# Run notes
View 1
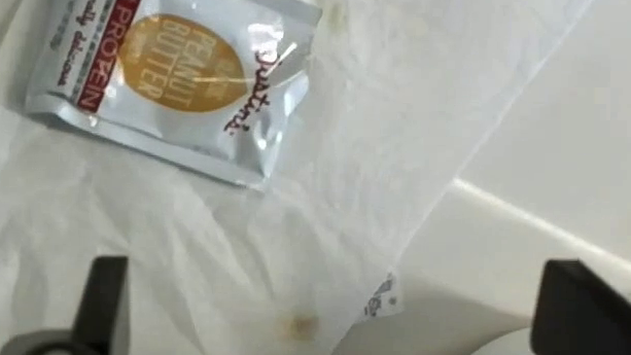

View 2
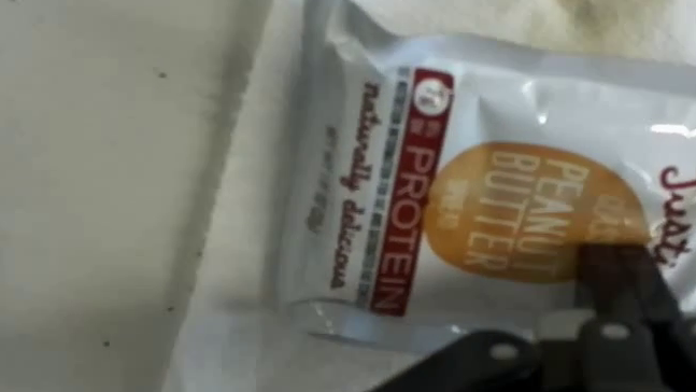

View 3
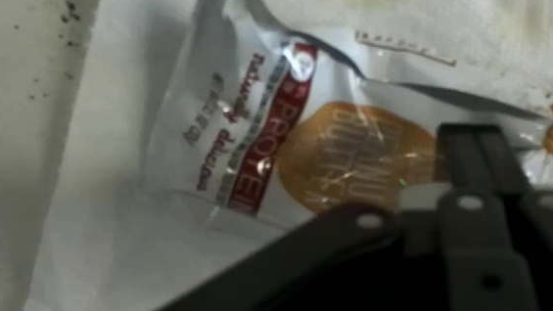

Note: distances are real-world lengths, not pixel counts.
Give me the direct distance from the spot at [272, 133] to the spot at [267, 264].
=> Measured point to point, the spot at [272, 133] and the spot at [267, 264] are 2.4 inches apart.
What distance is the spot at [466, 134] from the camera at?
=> The spot at [466, 134] sits 6.4 inches from the camera.
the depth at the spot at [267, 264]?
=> Along the camera's viewing axis, the spot at [267, 264] is 4.4 inches out.
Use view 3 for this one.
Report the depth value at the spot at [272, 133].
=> The spot at [272, 133] sits 6.6 inches from the camera.
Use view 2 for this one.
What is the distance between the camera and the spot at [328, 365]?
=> Measured from the camera, the spot at [328, 365] is 7.2 inches away.
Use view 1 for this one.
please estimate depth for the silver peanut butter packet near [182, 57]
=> The distance from the camera to the silver peanut butter packet near [182, 57] is 10.4 inches.
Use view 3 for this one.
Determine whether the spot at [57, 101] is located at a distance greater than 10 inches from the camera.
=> no
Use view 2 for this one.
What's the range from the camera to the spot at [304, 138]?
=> The z-distance from the camera to the spot at [304, 138] is 6.4 inches.
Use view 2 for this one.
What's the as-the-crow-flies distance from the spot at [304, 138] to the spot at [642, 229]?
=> As the crow flies, the spot at [304, 138] to the spot at [642, 229] is 2.9 inches.
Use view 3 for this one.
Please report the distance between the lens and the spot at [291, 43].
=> The z-distance from the camera to the spot at [291, 43] is 6.3 inches.
